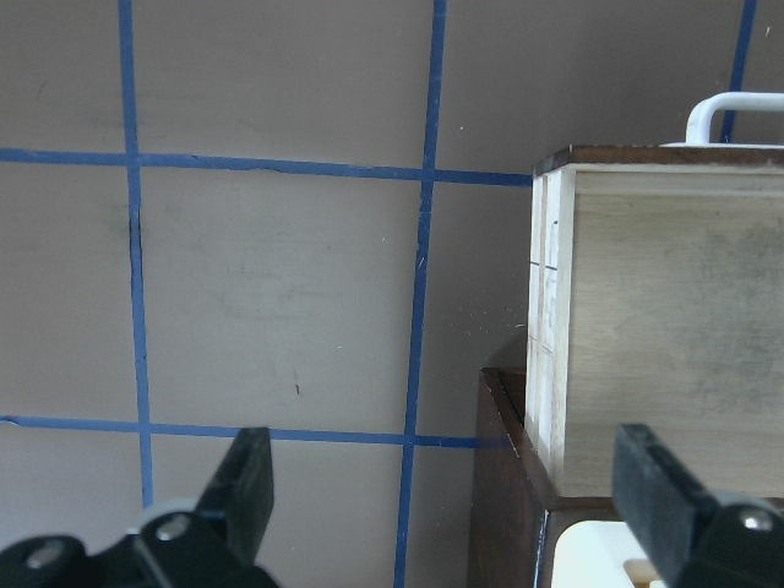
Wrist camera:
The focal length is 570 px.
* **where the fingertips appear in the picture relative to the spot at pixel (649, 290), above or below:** below
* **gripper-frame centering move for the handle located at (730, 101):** right: 6.7 in / up: 4.4 in
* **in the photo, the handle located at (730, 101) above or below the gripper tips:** above
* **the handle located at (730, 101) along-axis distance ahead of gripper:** 7.7 in
